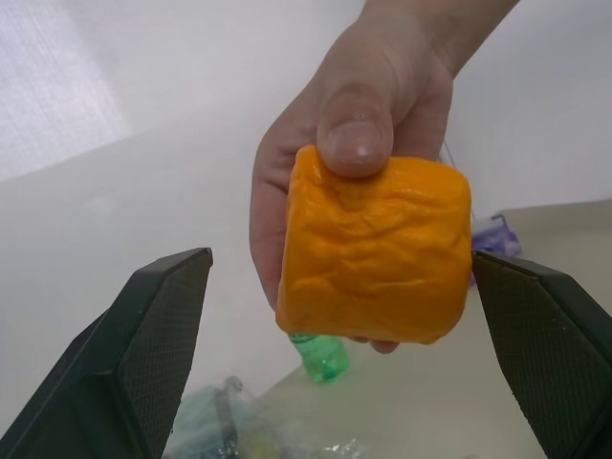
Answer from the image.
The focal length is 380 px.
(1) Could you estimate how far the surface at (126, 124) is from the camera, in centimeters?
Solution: Roughly 52.9 centimeters
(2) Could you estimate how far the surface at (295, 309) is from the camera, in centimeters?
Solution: Roughly 10.6 centimeters
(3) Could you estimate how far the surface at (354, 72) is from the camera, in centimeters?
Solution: Roughly 11.8 centimeters
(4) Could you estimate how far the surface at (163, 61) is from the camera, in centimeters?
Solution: Roughly 55.2 centimeters
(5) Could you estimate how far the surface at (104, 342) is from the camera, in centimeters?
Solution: Roughly 6.2 centimeters
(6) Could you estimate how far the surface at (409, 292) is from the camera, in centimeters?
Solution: Roughly 9.2 centimeters
